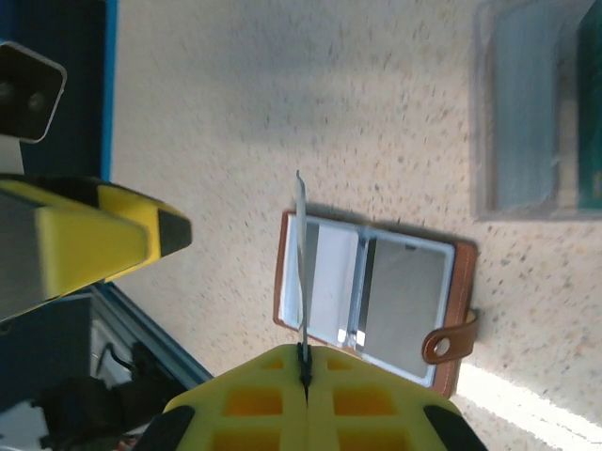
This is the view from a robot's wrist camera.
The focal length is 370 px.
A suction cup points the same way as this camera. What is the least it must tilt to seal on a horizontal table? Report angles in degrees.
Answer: 44°
